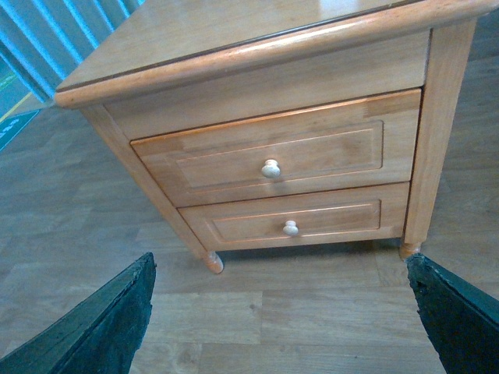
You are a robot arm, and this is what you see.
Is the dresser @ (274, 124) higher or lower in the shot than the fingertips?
higher
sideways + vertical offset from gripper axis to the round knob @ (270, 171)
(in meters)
0.019m to the right, 0.117m down
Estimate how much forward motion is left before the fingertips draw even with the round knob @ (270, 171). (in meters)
0.300m
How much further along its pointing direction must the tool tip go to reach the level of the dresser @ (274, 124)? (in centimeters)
29.9cm
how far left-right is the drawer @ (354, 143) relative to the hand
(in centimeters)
12.4cm to the right
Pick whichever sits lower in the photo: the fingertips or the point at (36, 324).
the point at (36, 324)
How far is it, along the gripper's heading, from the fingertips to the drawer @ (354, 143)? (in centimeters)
29.7cm
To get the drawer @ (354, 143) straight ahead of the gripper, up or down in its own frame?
down
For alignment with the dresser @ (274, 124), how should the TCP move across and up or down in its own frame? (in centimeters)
2.2cm to the right, 5.2cm down
